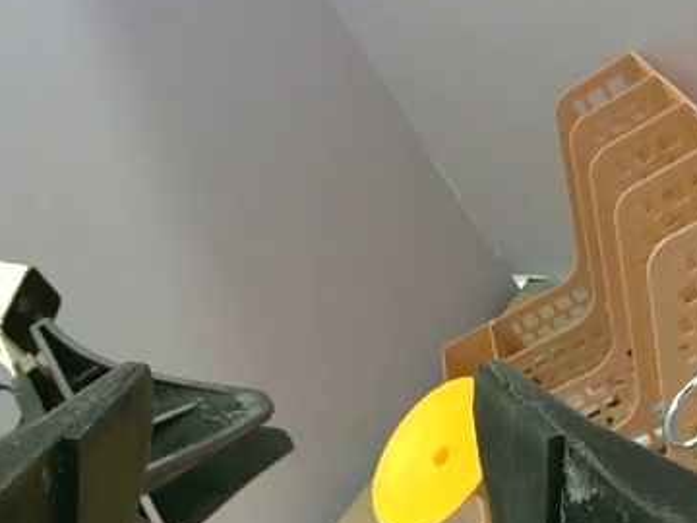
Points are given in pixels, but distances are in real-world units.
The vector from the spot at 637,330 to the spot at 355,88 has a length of 52.4 cm.
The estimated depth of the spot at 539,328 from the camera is 85.0 cm.
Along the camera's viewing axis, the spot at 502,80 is 86.1 cm out.
